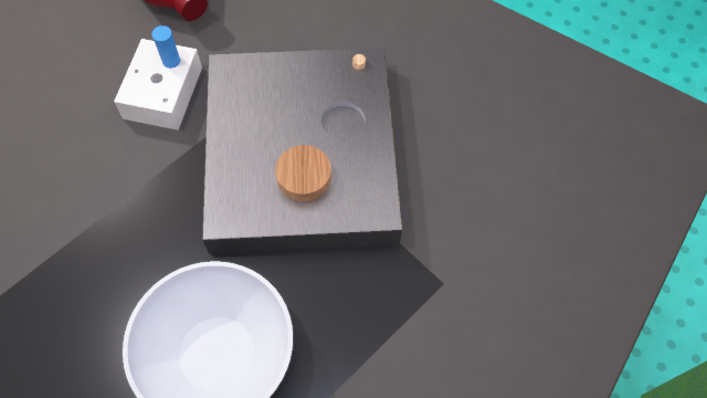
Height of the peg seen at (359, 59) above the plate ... 0.8 centimeters
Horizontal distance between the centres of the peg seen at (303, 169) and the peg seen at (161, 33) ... 18.3 centimeters
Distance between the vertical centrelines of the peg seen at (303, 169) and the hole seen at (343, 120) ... 6.9 centimeters
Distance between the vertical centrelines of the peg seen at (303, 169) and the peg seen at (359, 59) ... 13.3 centimeters
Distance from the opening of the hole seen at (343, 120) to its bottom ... 0.7 centimeters
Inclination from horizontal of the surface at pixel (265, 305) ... 53°
